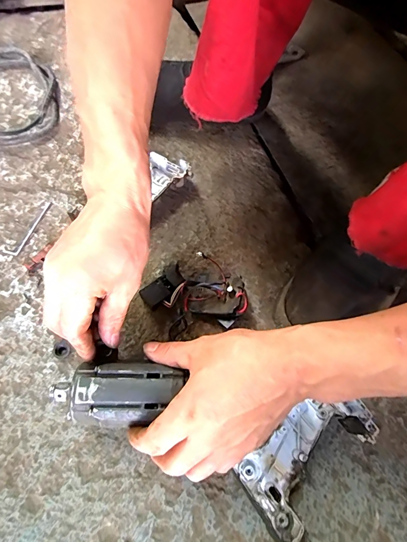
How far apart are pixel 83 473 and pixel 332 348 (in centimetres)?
26.4

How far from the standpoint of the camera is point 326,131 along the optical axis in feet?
1.82

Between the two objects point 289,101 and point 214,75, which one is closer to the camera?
point 214,75

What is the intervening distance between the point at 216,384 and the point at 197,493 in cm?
14.8

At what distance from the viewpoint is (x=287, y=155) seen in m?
0.53

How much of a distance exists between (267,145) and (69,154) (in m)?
0.31

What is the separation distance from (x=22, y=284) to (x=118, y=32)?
0.948 ft

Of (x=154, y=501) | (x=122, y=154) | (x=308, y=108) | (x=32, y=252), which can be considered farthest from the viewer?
(x=308, y=108)

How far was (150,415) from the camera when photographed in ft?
0.93

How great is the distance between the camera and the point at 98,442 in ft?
1.08

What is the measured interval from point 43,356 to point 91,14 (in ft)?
1.06

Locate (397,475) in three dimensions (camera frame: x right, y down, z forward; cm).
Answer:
(19.6, 20.8, 33.5)

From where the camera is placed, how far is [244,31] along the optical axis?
0.30m

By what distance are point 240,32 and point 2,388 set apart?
420mm

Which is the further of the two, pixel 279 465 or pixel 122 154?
pixel 279 465

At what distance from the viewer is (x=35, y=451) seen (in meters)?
0.32

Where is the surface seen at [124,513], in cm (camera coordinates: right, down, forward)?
(-7.3, 22.4, 30.4)

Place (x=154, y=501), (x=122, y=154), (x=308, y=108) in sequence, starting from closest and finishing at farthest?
1. (x=122, y=154)
2. (x=154, y=501)
3. (x=308, y=108)

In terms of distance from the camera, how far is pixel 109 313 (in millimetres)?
299

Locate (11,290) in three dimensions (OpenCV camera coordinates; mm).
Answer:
(-228, 24, 393)

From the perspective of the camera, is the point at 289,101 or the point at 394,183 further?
the point at 289,101

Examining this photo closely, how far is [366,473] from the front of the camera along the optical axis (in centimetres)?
33.3

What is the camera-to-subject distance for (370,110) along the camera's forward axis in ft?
1.97
